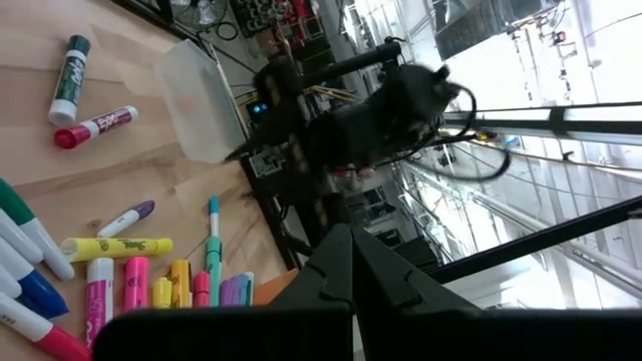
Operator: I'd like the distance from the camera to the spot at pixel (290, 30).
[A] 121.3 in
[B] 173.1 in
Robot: [B] 173.1 in
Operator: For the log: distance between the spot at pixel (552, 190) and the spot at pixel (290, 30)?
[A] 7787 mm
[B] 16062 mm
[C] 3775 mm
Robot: [C] 3775 mm
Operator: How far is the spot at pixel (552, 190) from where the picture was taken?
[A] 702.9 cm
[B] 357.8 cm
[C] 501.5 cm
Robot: [B] 357.8 cm
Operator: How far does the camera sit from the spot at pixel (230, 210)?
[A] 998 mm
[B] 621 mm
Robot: [B] 621 mm
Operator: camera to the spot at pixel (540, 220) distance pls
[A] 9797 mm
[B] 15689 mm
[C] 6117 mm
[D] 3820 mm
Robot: [D] 3820 mm
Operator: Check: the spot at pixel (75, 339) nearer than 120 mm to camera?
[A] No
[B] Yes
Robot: [A] No
